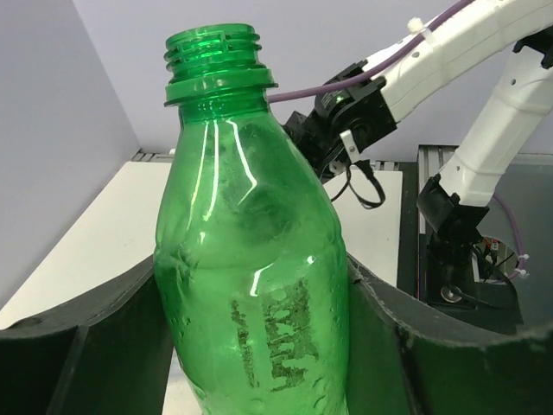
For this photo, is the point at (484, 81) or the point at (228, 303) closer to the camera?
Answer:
point at (228, 303)
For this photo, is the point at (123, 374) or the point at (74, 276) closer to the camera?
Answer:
point at (123, 374)
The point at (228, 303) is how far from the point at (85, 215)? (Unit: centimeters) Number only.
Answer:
87.6
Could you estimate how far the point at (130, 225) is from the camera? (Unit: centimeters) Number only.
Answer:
80.5
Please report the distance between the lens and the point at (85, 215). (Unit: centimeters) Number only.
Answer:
85.2
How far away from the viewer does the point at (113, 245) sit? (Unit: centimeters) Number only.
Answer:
76.5
